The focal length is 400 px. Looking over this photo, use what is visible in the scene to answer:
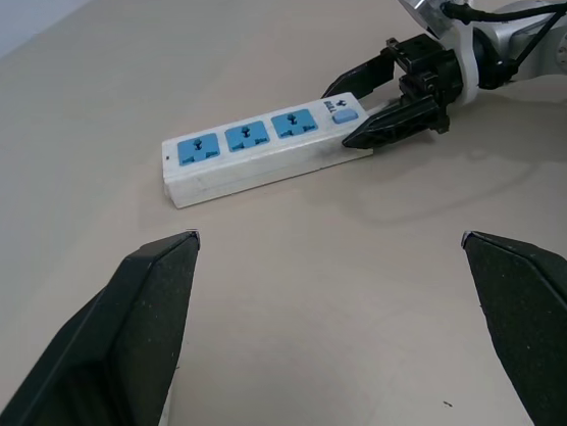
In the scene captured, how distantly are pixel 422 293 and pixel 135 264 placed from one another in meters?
0.206

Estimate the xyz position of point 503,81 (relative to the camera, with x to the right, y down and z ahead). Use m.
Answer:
(0.174, -0.105, 0.314)

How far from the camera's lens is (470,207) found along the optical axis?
11.20 inches

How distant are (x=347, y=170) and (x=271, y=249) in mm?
96

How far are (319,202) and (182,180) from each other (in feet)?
0.353

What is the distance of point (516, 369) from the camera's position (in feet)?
0.261

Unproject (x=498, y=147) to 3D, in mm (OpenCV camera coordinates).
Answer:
(173, -53, 320)

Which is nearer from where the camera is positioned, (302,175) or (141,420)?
(141,420)

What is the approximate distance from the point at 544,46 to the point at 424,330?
0.782 ft

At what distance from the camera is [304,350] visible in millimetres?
231

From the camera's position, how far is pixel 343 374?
8.59 inches

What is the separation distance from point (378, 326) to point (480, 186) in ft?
0.457

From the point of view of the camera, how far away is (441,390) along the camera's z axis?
20.4 cm

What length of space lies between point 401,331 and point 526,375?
0.160 m

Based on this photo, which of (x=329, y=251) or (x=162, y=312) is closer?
(x=162, y=312)

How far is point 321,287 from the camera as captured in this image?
0.848ft

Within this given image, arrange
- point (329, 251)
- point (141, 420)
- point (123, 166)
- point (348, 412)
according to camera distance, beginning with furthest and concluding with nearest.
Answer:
1. point (123, 166)
2. point (329, 251)
3. point (348, 412)
4. point (141, 420)

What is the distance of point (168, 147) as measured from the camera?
0.343 metres

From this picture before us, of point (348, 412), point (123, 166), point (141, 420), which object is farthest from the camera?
point (123, 166)

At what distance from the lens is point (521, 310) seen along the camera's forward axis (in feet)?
0.254

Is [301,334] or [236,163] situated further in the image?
[236,163]

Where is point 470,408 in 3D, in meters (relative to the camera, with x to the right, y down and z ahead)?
(0.093, 0.097, 0.196)

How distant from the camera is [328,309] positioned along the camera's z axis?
0.247 metres
